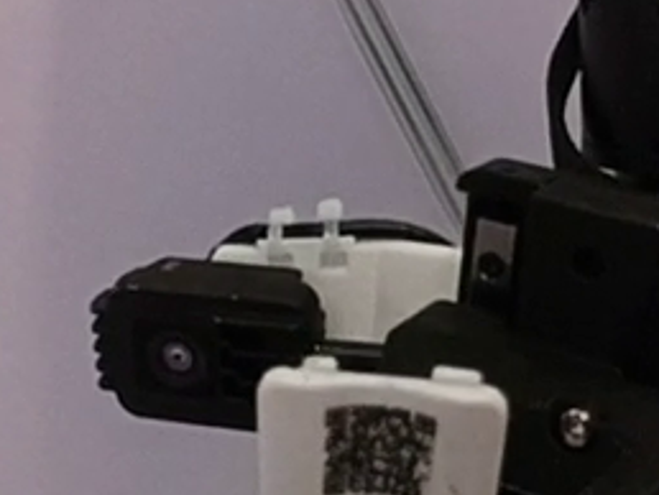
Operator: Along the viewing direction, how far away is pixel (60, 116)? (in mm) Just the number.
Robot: 693
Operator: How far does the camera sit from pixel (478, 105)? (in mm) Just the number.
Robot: 901
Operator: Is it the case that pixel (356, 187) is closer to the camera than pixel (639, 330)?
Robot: no
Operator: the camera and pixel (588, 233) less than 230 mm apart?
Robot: yes
